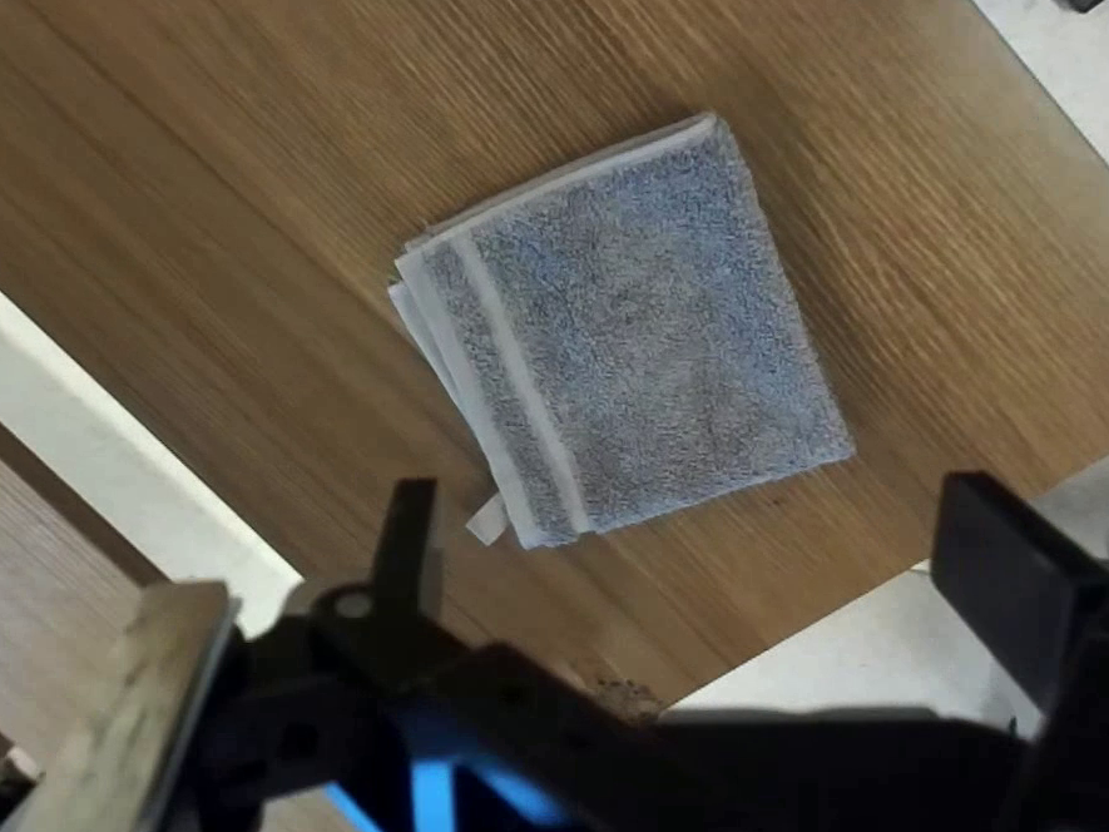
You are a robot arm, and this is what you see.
Across, is the towel bigger than 10 inches? (yes/no)
Answer: No.
